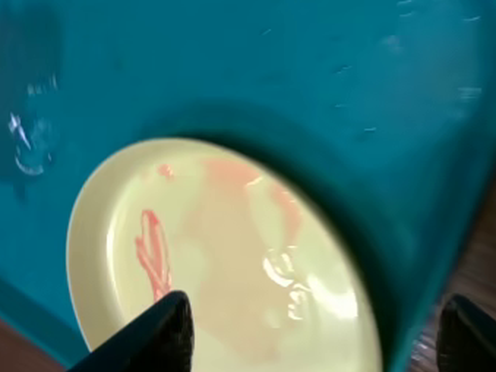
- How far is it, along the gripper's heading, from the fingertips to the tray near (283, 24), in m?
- 0.138 meters
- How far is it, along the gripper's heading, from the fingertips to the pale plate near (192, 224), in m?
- 0.141 meters
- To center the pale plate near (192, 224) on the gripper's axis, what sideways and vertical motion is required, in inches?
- left by 2.6 inches, then down by 2.9 inches
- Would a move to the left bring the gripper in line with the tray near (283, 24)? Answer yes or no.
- yes
